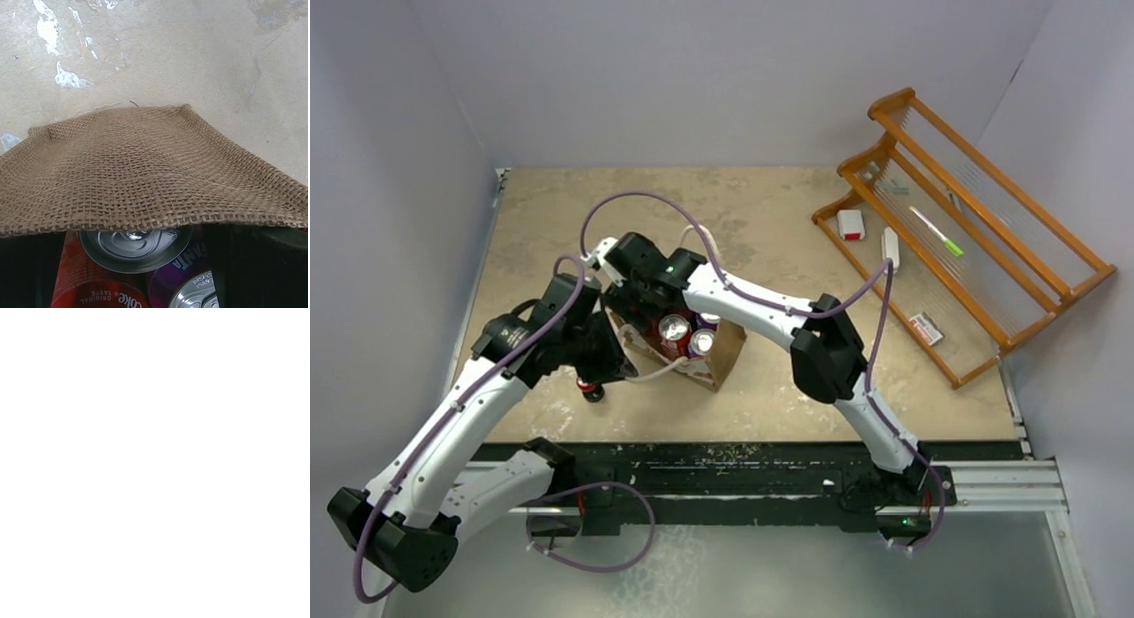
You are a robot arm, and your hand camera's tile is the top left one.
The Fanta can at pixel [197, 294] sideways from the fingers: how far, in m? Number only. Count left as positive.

-0.033

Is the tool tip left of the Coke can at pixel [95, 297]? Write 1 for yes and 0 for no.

0

